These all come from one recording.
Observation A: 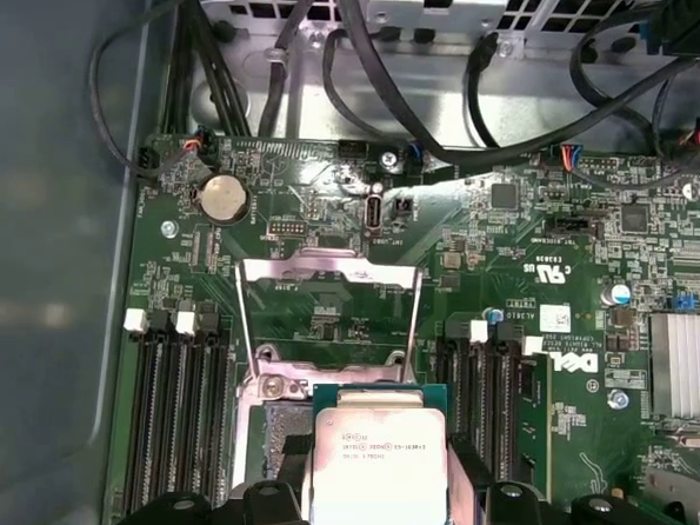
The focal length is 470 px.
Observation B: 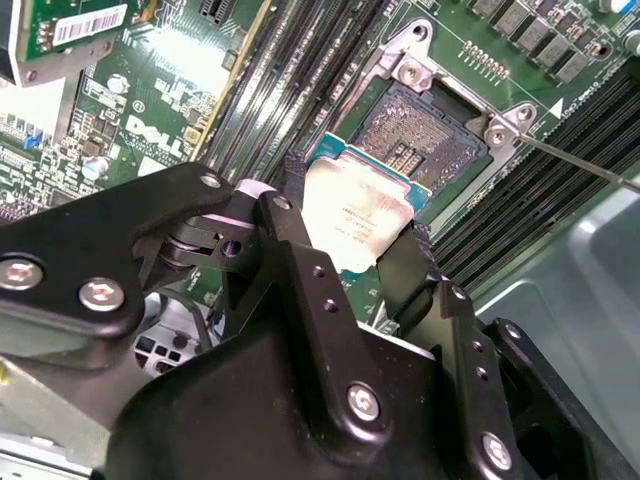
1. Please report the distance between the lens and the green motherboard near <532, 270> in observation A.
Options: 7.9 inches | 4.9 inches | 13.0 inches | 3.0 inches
7.9 inches
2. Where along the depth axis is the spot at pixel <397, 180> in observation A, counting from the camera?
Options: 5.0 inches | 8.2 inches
8.2 inches
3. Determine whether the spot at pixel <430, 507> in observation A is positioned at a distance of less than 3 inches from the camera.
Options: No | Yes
No
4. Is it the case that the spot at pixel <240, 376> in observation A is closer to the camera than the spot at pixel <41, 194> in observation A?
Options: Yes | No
No
